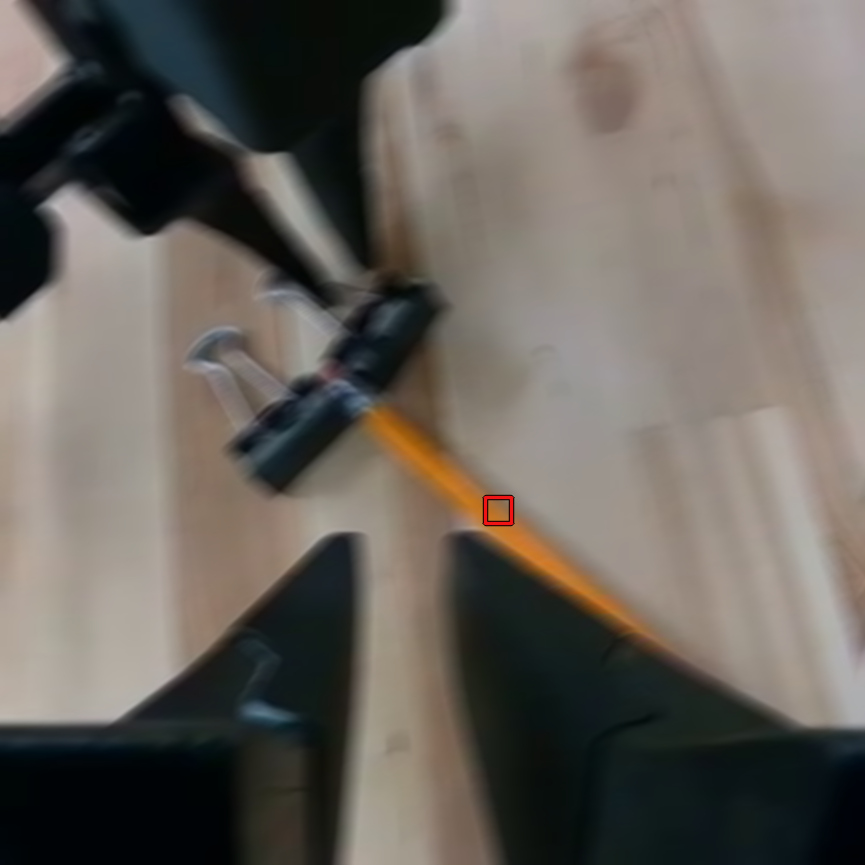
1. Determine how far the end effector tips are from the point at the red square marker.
0.107 meters.
